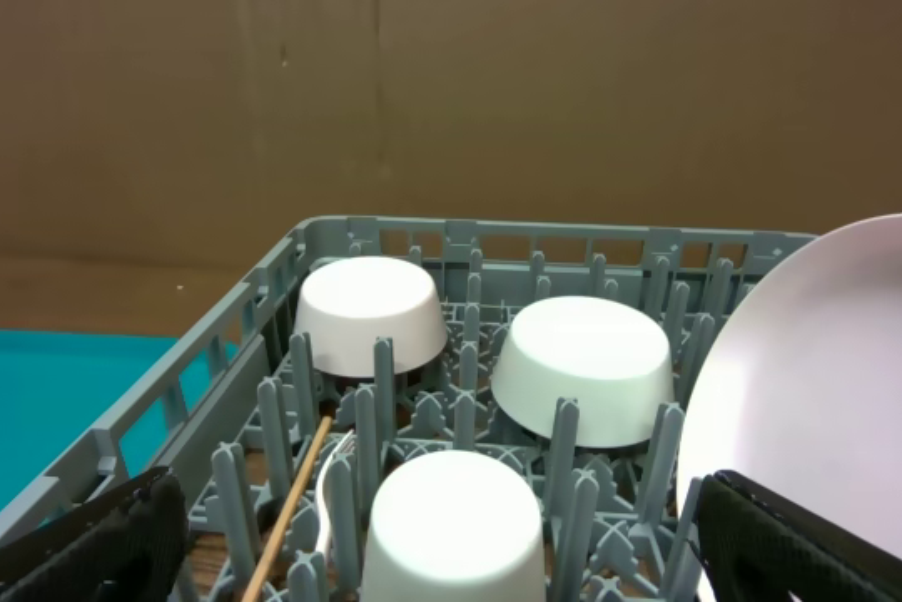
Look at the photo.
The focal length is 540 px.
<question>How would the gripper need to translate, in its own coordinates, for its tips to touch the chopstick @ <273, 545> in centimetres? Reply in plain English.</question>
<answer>Roughly 8.6 centimetres left, 15.7 centimetres down and 12.5 centimetres forward.</answer>
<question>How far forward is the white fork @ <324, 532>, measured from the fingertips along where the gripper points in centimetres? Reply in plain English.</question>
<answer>The white fork @ <324, 532> is 11.5 centimetres ahead.</answer>
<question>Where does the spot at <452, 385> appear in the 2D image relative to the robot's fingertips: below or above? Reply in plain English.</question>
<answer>In the 2D image, the spot at <452, 385> is above the robot's fingertips.</answer>
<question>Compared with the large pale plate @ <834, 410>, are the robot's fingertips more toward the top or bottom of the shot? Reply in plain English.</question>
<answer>The robot's fingertips are nearer the bottom of the shot than the large pale plate @ <834, 410>.</answer>
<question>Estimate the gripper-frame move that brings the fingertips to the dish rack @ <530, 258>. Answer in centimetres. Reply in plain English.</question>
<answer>Measured from the fingertips in the end effector's frame, the dish rack @ <530, 258> lies 8.0 centimetres right, 10.6 centimetres down and 40.7 centimetres forward.</answer>
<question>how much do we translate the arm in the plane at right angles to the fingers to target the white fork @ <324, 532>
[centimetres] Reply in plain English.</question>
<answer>It needs 5.6 centimetres left and 13.7 centimetres down.</answer>
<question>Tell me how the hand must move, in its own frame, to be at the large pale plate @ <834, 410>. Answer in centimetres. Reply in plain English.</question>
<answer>The TCP reaches the large pale plate @ <834, 410> after a tool-frame translation of 17.9 centimetres right, 7.8 centimetres down and 13.2 centimetres forward.</answer>
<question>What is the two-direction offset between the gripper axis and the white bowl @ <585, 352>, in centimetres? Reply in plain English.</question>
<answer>The sideways and vertical offset from the gripper's axis to the white bowl @ <585, 352> is 8.3 centimetres right and 8.9 centimetres down.</answer>
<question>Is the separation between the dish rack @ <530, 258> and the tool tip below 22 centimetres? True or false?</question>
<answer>False.</answer>
